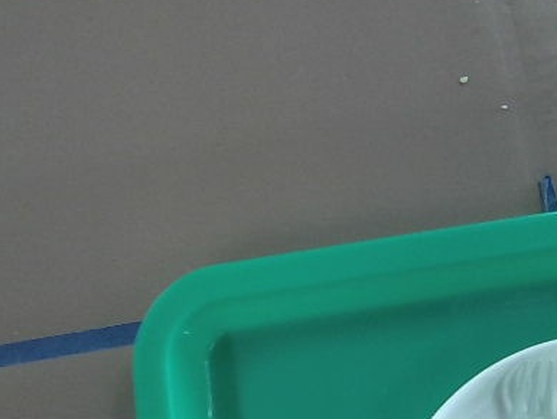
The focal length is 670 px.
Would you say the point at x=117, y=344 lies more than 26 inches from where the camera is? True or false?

False.

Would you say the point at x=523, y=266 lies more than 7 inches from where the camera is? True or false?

True.

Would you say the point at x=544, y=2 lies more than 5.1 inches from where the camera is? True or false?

True.

